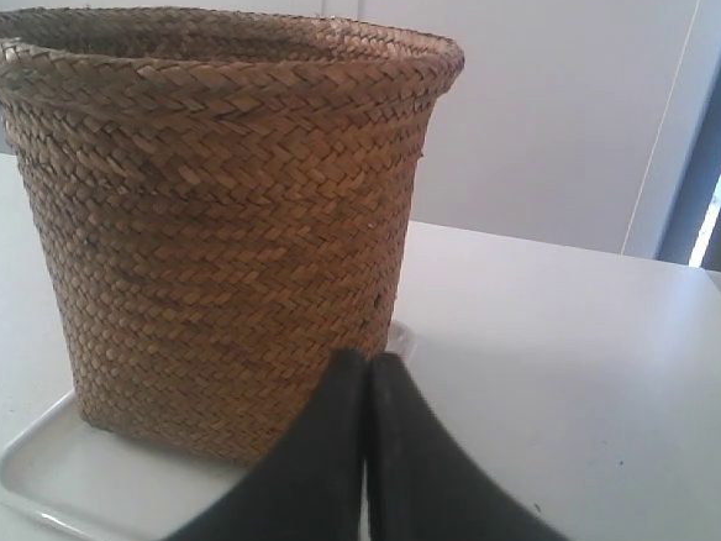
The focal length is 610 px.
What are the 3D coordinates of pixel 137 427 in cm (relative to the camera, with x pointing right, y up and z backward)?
(-13.3, -9.3, -37.3)

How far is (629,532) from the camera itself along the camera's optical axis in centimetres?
34.9

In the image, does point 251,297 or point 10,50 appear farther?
point 251,297

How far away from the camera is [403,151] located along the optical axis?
0.308 metres

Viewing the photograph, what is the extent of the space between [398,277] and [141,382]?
16.1 cm

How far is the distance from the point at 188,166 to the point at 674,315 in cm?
49.0

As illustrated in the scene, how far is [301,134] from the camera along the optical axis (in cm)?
26.0

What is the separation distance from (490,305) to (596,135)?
1.432 feet

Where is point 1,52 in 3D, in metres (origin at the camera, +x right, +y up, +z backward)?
(-0.146, 0.089, -0.246)

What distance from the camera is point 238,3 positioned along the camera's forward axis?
35.66 inches

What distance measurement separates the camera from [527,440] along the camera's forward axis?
0.410 meters

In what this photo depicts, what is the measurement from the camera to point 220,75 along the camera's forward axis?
0.760 feet

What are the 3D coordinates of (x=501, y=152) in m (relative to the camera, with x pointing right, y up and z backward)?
(0.215, 0.180, -0.917)

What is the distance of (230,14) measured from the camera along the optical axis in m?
0.459

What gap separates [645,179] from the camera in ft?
2.883

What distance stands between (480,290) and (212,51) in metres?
0.327

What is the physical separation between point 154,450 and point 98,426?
0.138ft

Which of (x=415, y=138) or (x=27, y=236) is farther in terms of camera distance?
(x=27, y=236)

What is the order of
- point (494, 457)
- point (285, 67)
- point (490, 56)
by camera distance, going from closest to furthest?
1. point (285, 67)
2. point (494, 457)
3. point (490, 56)

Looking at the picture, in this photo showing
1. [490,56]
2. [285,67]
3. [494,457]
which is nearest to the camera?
[285,67]

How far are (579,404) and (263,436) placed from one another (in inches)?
9.12

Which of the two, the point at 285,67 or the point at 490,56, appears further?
the point at 490,56

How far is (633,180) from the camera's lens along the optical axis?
88.5 centimetres
